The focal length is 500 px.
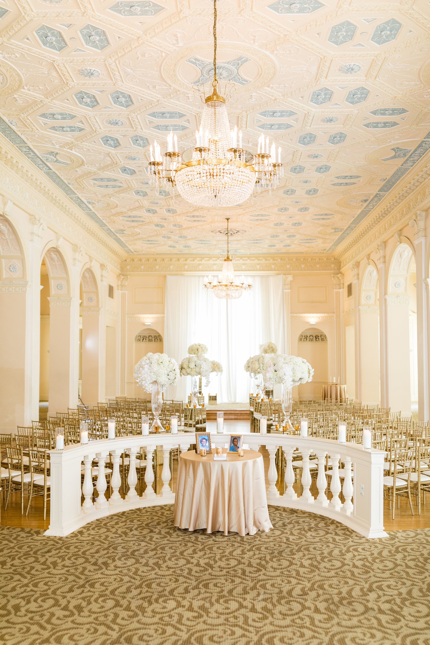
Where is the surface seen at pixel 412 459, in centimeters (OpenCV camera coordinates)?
(267, 185, 680)

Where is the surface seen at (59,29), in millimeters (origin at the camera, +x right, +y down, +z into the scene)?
(-1850, -3471, 5969)

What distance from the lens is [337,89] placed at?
24.3 feet

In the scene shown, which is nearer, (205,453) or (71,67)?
(205,453)

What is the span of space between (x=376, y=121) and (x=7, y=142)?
650 cm

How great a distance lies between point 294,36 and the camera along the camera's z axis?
6.11 meters

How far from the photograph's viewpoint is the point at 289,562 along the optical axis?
449 centimetres

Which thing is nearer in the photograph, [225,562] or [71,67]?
[225,562]

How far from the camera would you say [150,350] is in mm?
20469

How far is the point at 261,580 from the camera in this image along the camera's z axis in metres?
4.11

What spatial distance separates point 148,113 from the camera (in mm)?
8180

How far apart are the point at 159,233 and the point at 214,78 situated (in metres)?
11.0

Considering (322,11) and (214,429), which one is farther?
(214,429)

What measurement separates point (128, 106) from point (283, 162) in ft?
12.0

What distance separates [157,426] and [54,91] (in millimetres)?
5132

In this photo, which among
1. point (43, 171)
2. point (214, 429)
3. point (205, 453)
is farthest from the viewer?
point (214, 429)

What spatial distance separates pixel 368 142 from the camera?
30.5ft

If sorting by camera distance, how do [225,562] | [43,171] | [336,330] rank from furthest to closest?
[336,330]
[43,171]
[225,562]

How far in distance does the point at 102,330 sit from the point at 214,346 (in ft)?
15.3

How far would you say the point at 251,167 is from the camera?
566cm

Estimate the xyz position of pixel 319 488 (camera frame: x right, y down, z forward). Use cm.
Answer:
(124, 197, 596)

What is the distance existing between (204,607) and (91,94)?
694 centimetres

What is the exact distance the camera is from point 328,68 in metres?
6.83
